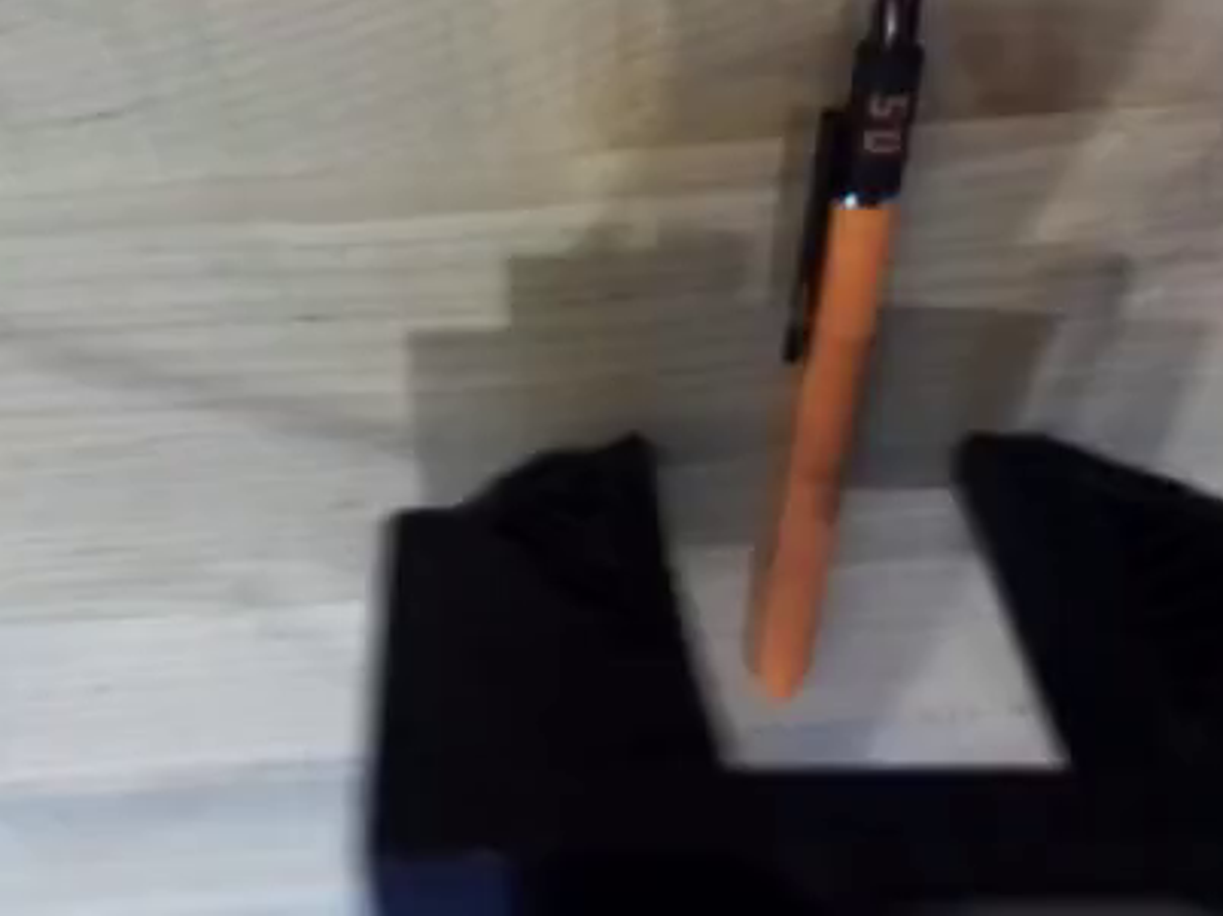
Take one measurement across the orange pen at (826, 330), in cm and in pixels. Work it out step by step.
Real size ≈ 1.3 cm
Edge pixels: (791, 324), (872, 338)
Apparent size = √((872 - 791)² + (338 - 324)²) = 82 px
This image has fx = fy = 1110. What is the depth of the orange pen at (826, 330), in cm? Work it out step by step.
Distance from the camera = focal length · real size / apparent size = 1110 · 1.3 / 82 = 17.6 cm
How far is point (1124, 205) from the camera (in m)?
0.18
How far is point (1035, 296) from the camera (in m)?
0.19
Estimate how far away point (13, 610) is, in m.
0.22
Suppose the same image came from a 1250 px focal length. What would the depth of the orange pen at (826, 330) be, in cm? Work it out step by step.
Distance from the camera = focal length · real size / apparent size = 1250 · 1.3 / 82 = 19.8 cm
